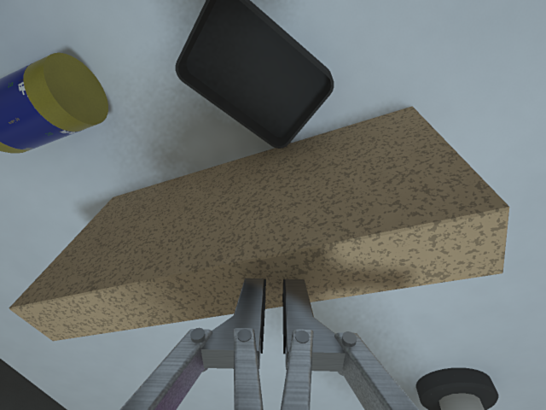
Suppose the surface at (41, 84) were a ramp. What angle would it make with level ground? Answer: 26°.
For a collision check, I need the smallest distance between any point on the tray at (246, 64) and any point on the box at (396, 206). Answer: 5 millimeters.
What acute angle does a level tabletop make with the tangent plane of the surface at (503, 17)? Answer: 0°.
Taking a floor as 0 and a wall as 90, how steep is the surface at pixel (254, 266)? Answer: 1°.
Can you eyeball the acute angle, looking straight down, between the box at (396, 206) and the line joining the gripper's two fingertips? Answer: 21°.
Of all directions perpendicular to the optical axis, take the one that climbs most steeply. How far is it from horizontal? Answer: 36°.
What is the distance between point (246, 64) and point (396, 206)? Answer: 124 millimeters.
